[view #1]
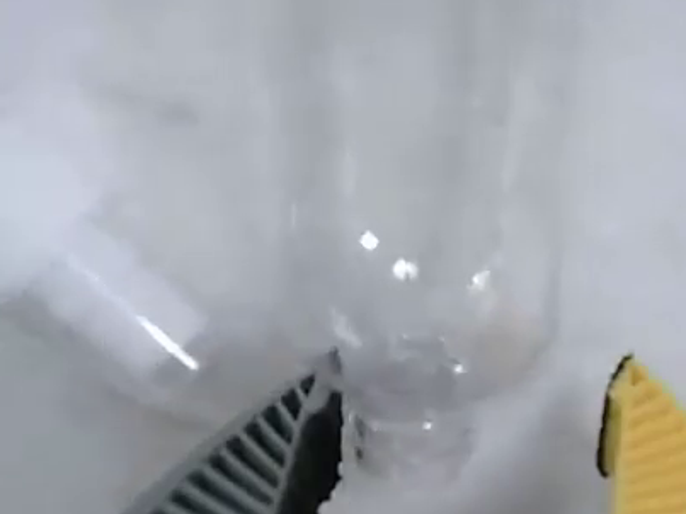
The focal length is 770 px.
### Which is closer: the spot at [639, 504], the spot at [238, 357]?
The spot at [639, 504].

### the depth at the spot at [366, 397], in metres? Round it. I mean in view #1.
0.13 m.

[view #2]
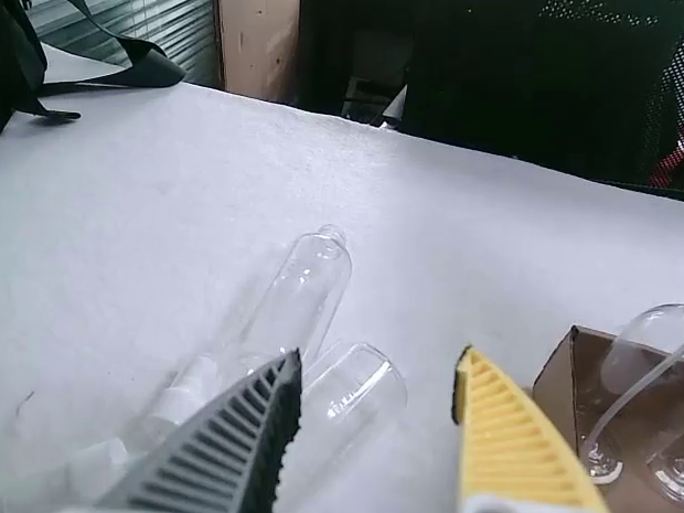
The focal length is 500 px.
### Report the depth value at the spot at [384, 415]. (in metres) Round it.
0.25 m.

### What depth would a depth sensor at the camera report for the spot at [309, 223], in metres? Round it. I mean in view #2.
0.36 m.

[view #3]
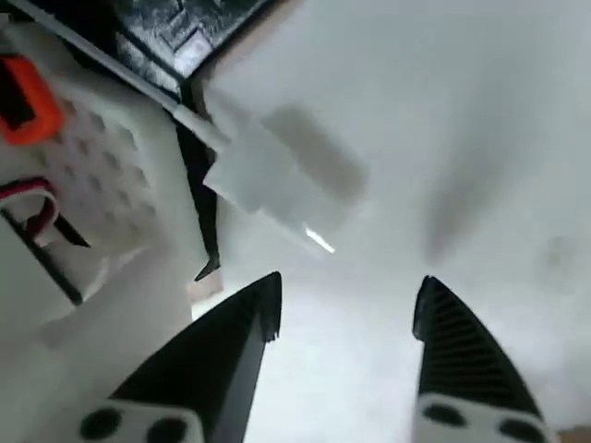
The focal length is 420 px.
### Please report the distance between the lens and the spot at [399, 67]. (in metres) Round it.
0.12 m.

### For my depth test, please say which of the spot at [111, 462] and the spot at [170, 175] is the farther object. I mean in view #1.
The spot at [111, 462].

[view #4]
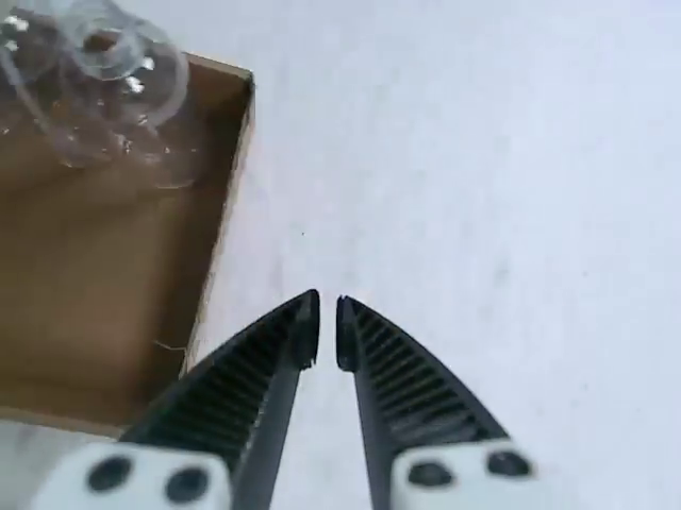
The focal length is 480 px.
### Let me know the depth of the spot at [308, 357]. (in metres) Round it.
0.13 m.

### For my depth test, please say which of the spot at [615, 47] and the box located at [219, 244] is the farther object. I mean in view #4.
The spot at [615, 47].

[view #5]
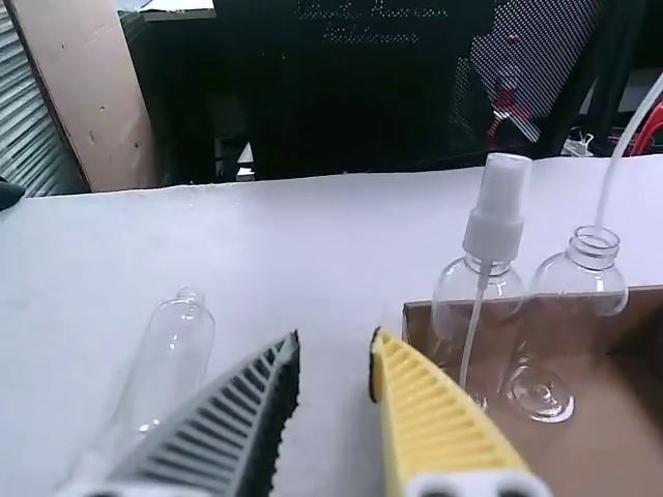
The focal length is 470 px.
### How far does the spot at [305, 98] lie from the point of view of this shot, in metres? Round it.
0.58 m.

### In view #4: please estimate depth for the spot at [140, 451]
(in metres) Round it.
0.08 m.

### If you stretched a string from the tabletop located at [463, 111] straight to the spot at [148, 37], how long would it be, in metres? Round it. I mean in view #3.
0.09 m.

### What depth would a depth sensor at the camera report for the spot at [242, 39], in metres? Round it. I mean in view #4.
0.27 m.

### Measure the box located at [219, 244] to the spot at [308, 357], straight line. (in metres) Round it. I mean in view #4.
0.14 m.

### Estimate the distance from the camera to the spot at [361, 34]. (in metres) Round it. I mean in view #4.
0.29 m.

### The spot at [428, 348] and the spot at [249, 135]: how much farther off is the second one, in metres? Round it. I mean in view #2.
0.15 m.

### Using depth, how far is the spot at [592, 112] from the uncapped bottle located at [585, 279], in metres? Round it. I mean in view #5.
2.13 m.

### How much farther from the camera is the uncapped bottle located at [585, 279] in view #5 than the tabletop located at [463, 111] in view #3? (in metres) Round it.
0.09 m.

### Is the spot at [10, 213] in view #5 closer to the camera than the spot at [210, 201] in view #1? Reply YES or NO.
NO.

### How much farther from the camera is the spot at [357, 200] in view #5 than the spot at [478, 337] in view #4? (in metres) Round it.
0.19 m.

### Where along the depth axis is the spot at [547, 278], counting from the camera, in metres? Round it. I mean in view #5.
0.22 m.

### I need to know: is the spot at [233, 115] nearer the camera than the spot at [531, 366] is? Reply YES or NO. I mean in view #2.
NO.

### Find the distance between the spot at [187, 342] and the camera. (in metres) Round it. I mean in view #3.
0.10 m.

